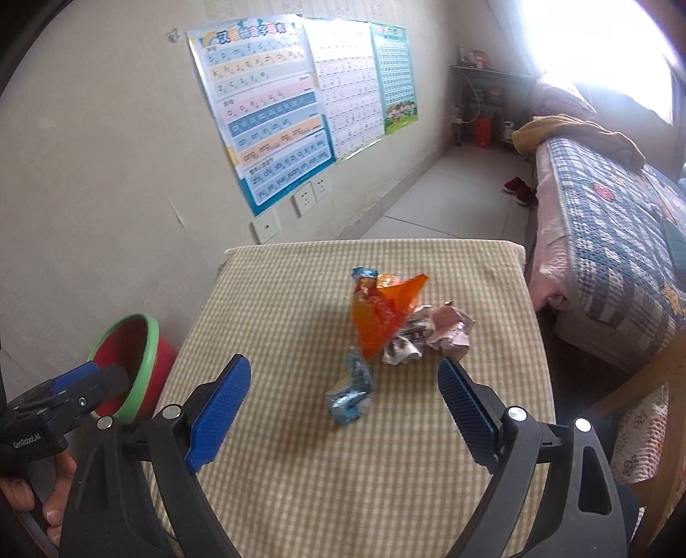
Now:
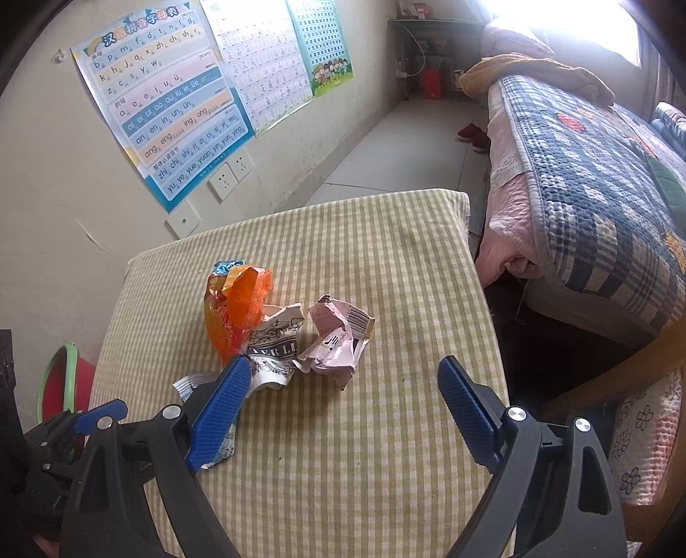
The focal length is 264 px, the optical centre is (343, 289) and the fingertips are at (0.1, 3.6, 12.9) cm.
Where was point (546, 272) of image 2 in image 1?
[574, 305]
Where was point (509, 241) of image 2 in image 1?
[553, 283]
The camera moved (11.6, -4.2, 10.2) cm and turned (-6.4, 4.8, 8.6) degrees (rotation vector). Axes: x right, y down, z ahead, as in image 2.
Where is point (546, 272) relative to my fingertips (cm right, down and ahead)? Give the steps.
Same point in image 1: (574, 305)
Lens distortion: too large to triangulate
Depth ≈ 20.3 cm
Right of the camera ≈ 19.9 cm
Down from the camera ≈ -1.6 cm
From the fingertips = (right, down, depth) - fingertips = (19.9, -1.6, 20.3) - (0.1, 3.6, 12.9) = (19.8, -5.2, 7.4) cm
Would the fingertips close on that exact spot? no
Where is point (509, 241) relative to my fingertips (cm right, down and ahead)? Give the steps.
Same point in image 1: (553, 283)
Lens distortion: too large to triangulate
Depth ≈ 22.6 cm
Right of the camera ≈ 16.8 cm
Down from the camera ≈ -4.8 cm
From the fingertips = (right, down, depth) - fingertips = (16.8, -4.8, 22.6) - (0.1, 3.6, 12.9) = (16.7, -8.4, 9.7) cm
Would the fingertips close on that exact spot? no
